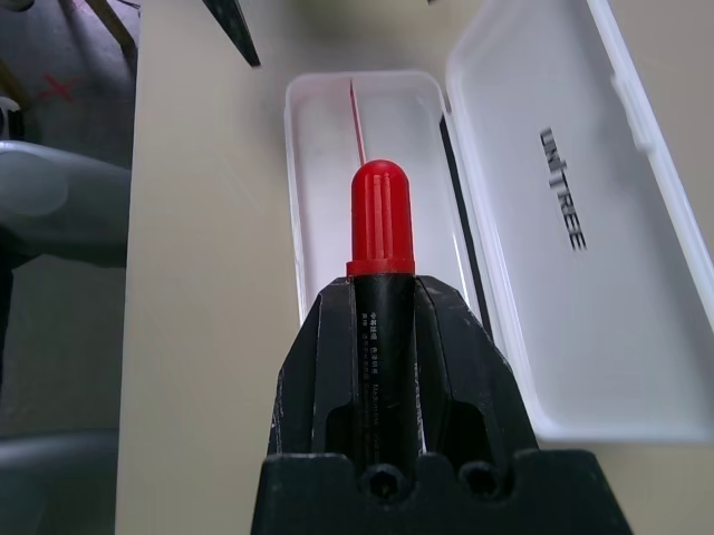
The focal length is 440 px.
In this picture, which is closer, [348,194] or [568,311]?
[568,311]

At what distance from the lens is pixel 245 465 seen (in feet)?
0.604

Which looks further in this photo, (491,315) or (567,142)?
(491,315)

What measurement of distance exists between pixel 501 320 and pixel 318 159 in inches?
4.84

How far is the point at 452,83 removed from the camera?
23.9cm

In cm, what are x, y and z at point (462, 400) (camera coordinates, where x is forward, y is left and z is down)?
(7.7, -2.0, 2.3)

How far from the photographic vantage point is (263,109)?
0.245 metres

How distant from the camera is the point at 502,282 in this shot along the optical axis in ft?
0.654

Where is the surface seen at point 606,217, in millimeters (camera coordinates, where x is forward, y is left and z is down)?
(155, -91, -18)

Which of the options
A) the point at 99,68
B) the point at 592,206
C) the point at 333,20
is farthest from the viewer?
the point at 99,68

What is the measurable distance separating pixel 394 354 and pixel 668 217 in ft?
0.324

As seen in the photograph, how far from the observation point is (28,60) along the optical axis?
111.5cm

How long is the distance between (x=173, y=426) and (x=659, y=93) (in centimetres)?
32.6

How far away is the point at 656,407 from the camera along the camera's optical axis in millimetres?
134

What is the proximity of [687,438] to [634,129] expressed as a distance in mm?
96

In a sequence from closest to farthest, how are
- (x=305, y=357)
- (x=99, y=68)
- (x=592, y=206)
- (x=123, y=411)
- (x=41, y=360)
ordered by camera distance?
(x=305, y=357) < (x=592, y=206) < (x=123, y=411) < (x=41, y=360) < (x=99, y=68)

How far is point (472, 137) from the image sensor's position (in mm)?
228

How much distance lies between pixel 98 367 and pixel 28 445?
2.122ft

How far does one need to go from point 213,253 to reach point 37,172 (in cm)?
23.8

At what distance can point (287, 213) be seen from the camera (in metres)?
0.225

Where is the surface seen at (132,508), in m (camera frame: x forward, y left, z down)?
(0.177, 0.089, 0.098)

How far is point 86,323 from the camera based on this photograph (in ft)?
3.025

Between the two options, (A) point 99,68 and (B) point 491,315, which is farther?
(A) point 99,68
